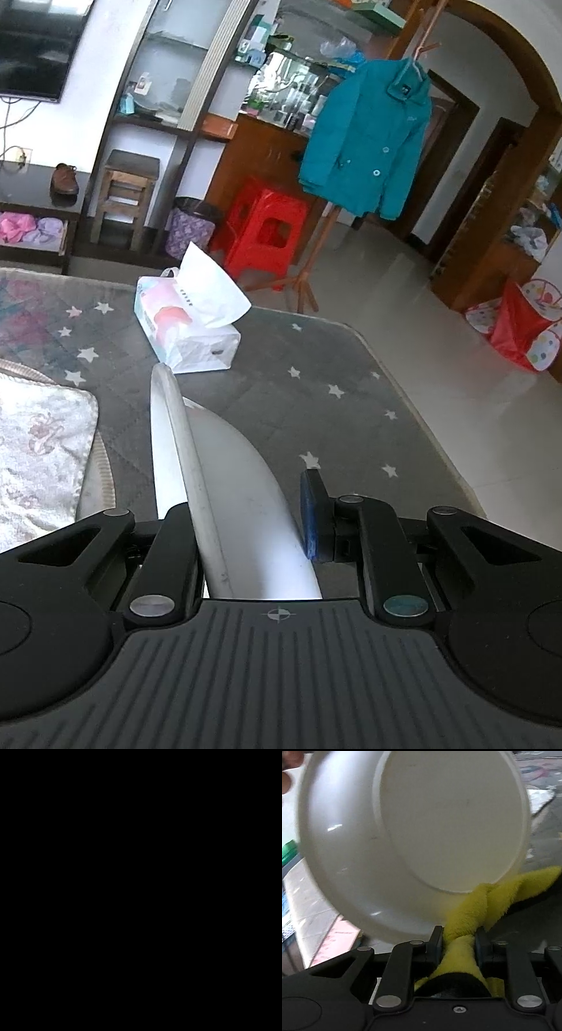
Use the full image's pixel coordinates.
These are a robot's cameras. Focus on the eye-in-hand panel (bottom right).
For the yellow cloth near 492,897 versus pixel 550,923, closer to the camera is the yellow cloth near 492,897.
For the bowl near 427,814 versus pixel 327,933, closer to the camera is the bowl near 427,814.
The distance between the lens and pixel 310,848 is 16 centimeters.
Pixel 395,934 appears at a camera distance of 18 centimeters.
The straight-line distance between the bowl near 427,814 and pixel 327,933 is 27 centimeters.
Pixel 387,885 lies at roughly 16 centimeters from the camera.
